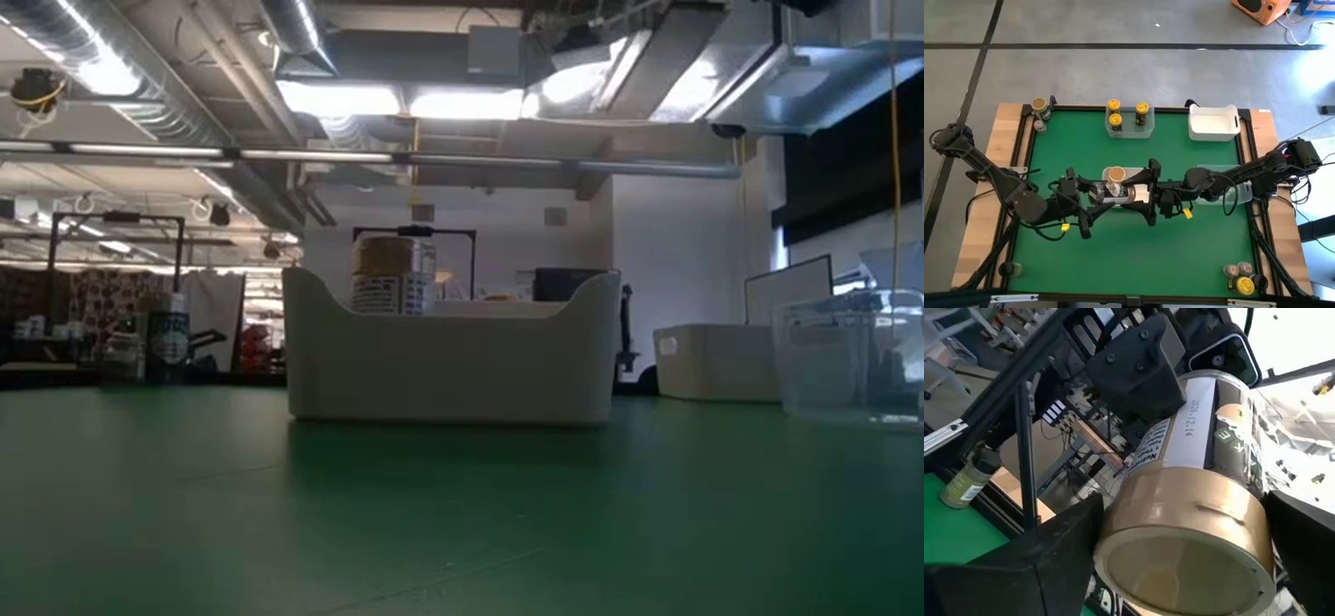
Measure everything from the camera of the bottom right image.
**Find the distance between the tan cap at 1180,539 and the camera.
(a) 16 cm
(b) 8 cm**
(b)

